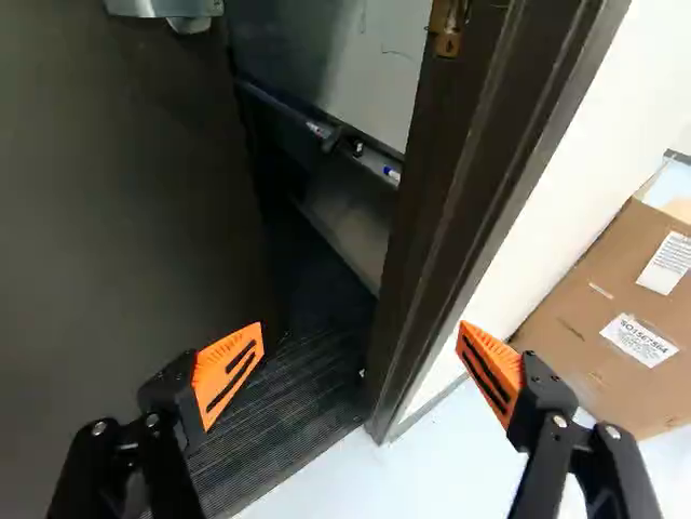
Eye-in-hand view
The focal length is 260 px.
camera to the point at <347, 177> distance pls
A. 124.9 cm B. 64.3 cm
A
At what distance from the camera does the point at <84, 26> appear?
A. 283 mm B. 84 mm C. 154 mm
A
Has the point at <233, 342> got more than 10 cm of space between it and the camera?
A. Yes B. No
A
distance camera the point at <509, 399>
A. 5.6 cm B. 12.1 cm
B
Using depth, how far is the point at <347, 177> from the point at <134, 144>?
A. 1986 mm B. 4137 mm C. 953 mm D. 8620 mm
C
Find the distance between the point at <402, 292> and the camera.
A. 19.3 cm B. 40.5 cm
B
